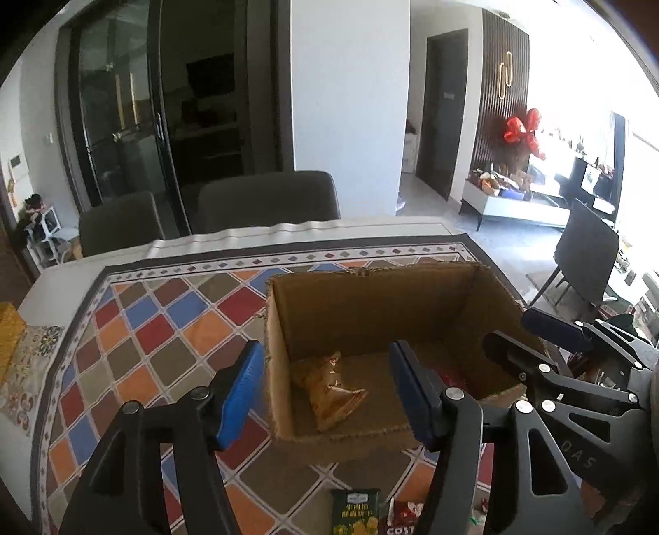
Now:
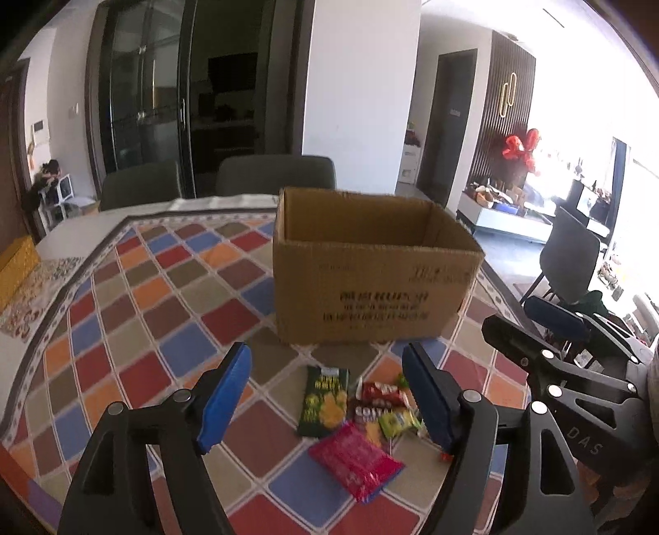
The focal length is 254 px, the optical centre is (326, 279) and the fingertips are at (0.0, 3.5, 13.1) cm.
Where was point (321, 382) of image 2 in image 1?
[348, 511]
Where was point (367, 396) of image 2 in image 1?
[400, 522]
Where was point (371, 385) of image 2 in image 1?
[404, 507]
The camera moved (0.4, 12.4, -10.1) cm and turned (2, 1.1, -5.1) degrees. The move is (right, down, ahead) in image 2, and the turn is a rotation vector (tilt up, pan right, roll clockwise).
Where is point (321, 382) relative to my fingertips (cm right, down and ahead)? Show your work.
In image 1: (348, 511)
Lens distortion: too large to triangulate
Depth ≈ 26.6 cm
Right of the camera ≈ -0.6 cm
Down from the camera ≈ 11.4 cm
Offset = (right, down, depth) - fingertips = (-0.6, 11.4, 26.6) - (0.0, 3.5, 13.1) = (-0.6, 7.9, 13.5) cm
Between the fingers? no
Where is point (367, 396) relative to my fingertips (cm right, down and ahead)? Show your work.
In image 1: (400, 522)
Lens distortion: too large to triangulate
Depth ≈ 24.9 cm
Right of the camera ≈ 4.4 cm
Down from the camera ≈ 12.4 cm
Offset = (right, down, depth) - fingertips = (4.4, 12.4, 24.9) - (0.0, 3.5, 13.1) = (4.4, 8.9, 11.8) cm
Between the fingers? no
